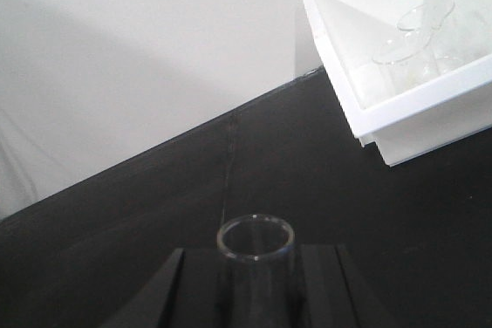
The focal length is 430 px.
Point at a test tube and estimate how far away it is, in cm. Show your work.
Pixel: (256, 311)
Endpoints: (227, 305), (291, 304)
Span in pixels = sqrt((291 - 227)**2 + (305 - 304)**2) = 64 px
Real span ~ 1.4 cm
Distance from the camera = focal length * real span / span in pixels = 430 * 1.4 / 64 = 9.4 cm
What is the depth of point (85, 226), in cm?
56.9
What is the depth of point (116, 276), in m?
0.440
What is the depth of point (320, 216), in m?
0.353
